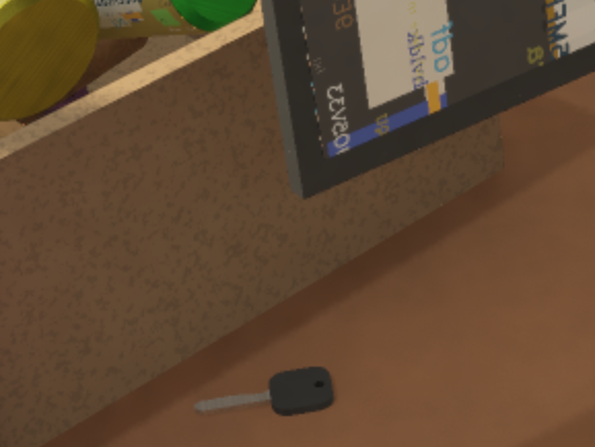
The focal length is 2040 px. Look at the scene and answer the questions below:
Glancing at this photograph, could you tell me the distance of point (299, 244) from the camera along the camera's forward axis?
816 millimetres

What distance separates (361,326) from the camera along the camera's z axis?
31.46 inches

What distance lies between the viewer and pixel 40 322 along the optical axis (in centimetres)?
74.2

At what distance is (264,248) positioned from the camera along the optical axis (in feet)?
2.637

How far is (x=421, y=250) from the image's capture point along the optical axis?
83.8 centimetres

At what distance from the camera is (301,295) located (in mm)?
822

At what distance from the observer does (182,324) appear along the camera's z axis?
2.588 feet

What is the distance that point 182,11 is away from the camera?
0.827 meters

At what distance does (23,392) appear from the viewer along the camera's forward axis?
748mm
